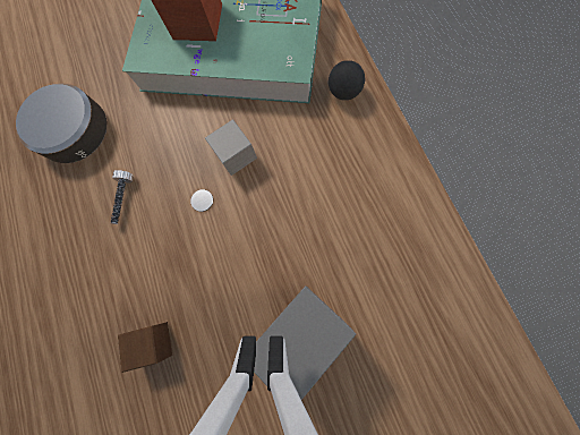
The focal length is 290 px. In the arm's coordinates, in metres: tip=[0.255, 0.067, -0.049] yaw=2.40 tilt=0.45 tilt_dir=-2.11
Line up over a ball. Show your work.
Ball: at (347, 79)
Where the gripper would land: (269, 335)
Error right in the image ≈ 0.070 m
Error up in the image ≈ 0.243 m
Image right, in the arm's axes = (cos(yaw), sin(yaw)) = (cos(2.40), sin(2.40)) = (-0.737, 0.675)
Image up, in the arm's axes = (-sin(yaw), cos(yaw)) = (-0.675, -0.737)
Move = error right × image right + error up × image up = 0.070 × (-0.737, 0.675) + 0.243 × (-0.675, -0.737) = (-0.216, -0.132) m
Target = tip + move = (0.255, 0.067) + (-0.216, -0.132) = (0.039, -0.065) m
Distance to move = √((-0.216)² + (-0.132)²) = 0.253 m
Lined up before moving (within 0.02 m)? 0.253 ≥ 0.02, so no
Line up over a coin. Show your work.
Coin: at (202, 201)
Where the gripper would land: (269, 335)
Error right in the image ≈ -0.087 m
Error up in the image ≈ 0.124 m
Image right, in the arm's axes = (cos(yaw), sin(yaw)) = (cos(2.40), sin(2.40)) = (-0.737, 0.675)
Image up, in the arm's axes = (-sin(yaw), cos(yaw)) = (-0.675, -0.737)
Move = error right × image right + error up × image up = -0.087 × (-0.737, 0.675) + 0.124 × (-0.675, -0.737) = (-0.020, -0.150) m
Target = tip + move = (0.255, 0.067) + (-0.020, -0.150) = (0.235, -0.083) m
Distance to move = √((-0.020)² + (-0.150)²) = 0.151 m
Lined up before moving (within 0.02 m)? 0.151 ≥ 0.02, so no
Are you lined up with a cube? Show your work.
Cube: at (144, 347)
Where the gripper would land: (269, 335)
Error right in the image ≈ -0.118 m
Error up in the image ≈ -0.019 m
Image right, in the arm's axes = (cos(yaw), sin(yaw)) = (cos(2.40), sin(2.40)) = (-0.737, 0.675)
Image up, in the arm's axes = (-sin(yaw), cos(yaw)) = (-0.675, -0.737)
Move = error right × image right + error up × image up = -0.118 × (-0.737, 0.675) + (-0.019) × (-0.675, -0.737) = (0.100, -0.066) m
Target = tip + move = (0.255, 0.067) + (0.100, -0.066) = (0.355, 0.001) m
Distance to move = √(0.100² + (-0.066)²) = 0.120 m
Lined up (within 0.02 m)? 0.120 ≥ 0.02, so no
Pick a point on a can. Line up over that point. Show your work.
Can: at (61, 124)
Where the gripper would land: (269, 335)
Error right in the image ≈ -0.234 m
Error up in the image ≈ 0.202 m
Image right, in the arm's axes = (cos(yaw), sin(yaw)) = (cos(2.40), sin(2.40)) = (-0.737, 0.675)
Image up, in the arm's axes = (-sin(yaw), cos(yaw)) = (-0.675, -0.737)
Move = error right × image right + error up × image up = -0.234 × (-0.737, 0.675) + 0.202 × (-0.675, -0.737) = (0.036, -0.307) m
Target = tip + move = (0.255, 0.067) + (0.036, -0.307) = (0.291, -0.240) m
Distance to move = √(0.036² + (-0.307)²) = 0.309 m
Lined up before moving (within 0.02 m)? 0.309 ≥ 0.02, so no
